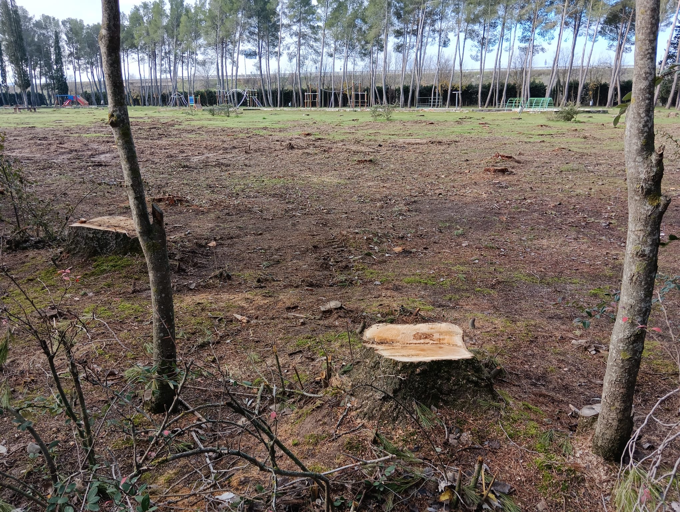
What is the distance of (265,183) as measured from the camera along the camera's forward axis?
10.1 meters

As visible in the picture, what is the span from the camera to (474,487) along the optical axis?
2088 mm

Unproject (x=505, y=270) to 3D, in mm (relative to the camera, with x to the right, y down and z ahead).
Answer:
(1990, 178, 5363)

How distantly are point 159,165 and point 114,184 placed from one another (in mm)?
2703

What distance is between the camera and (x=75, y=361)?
2168mm

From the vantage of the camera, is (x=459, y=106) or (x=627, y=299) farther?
(x=459, y=106)

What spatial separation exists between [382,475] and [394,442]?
28 cm

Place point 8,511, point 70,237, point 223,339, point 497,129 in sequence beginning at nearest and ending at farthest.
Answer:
point 8,511 → point 223,339 → point 70,237 → point 497,129

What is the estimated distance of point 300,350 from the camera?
348 centimetres

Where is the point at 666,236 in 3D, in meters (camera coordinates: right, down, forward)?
(4.74, -0.29, 6.49)

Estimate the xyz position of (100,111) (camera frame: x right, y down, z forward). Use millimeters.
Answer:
(-21288, -12814, 39719)

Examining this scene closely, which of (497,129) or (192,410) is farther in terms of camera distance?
(497,129)

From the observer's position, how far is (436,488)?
2.14 metres

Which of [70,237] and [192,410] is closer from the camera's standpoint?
[192,410]

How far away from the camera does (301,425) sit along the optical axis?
105 inches

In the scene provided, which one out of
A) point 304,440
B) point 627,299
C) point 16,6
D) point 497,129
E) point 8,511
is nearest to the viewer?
point 8,511

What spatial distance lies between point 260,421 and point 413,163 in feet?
36.4

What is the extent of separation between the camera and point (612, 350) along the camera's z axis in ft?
6.93

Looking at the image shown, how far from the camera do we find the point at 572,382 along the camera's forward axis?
3088mm

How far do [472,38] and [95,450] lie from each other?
60407 mm

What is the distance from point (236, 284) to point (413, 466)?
3111 mm

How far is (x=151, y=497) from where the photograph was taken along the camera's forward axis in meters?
1.96

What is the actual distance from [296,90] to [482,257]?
6387 cm
